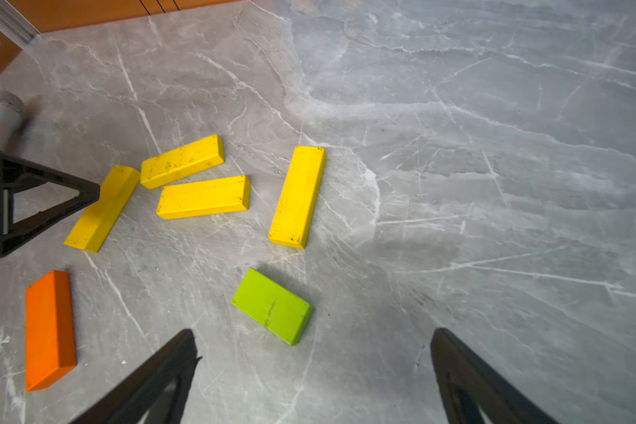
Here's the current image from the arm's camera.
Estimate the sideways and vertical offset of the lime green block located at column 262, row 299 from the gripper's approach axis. 4.0 cm to the left and 5.4 cm down
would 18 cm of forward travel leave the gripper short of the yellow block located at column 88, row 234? nope
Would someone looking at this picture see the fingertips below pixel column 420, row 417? nope
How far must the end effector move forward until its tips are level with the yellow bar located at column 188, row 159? 18.8 cm
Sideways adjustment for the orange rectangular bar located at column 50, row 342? 22.1 cm to the left
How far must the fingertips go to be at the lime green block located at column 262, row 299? 9.8 cm
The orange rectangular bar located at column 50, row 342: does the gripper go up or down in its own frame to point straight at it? down
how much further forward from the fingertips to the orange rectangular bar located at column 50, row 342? 6.7 cm
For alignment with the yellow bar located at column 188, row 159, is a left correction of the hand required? yep
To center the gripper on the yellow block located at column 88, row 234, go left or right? left
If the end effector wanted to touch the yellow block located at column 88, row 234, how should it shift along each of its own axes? 22.7 cm to the left, 4.4 cm down and 13.8 cm forward
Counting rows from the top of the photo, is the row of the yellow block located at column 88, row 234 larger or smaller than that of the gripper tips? smaller
